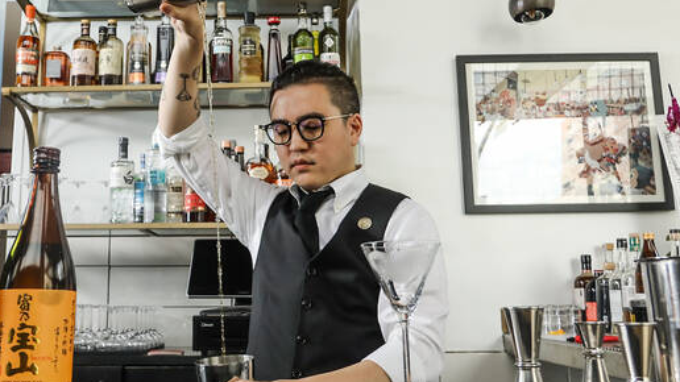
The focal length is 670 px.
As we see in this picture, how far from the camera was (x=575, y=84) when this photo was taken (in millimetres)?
2444

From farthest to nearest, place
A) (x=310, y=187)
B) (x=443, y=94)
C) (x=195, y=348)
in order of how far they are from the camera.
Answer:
(x=443, y=94), (x=195, y=348), (x=310, y=187)

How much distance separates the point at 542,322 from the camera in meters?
0.65

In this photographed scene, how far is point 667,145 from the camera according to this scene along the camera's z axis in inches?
92.3

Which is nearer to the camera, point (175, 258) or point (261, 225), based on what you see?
point (261, 225)

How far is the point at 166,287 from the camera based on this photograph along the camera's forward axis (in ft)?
8.19

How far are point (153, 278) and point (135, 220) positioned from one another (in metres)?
0.34

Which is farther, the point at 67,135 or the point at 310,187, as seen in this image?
the point at 67,135

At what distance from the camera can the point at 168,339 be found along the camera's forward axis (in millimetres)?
2451

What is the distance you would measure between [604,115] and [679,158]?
29 centimetres

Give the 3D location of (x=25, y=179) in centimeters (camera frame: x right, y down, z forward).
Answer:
(-117, -4, 245)

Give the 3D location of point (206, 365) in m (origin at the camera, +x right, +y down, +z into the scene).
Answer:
(-0.14, 0.18, 0.69)

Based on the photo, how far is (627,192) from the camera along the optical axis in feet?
7.83

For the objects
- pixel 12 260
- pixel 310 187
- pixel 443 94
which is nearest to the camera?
pixel 12 260

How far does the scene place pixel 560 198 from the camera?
2382 millimetres

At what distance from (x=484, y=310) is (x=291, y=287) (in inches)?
44.2

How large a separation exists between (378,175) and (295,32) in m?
0.68

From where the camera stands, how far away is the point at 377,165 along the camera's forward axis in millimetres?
2351

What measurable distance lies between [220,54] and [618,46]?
4.74 ft

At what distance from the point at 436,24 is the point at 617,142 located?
2.51 feet

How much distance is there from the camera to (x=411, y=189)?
2.35 metres

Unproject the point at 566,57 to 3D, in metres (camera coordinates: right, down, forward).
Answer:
(0.81, -0.48, 2.45)
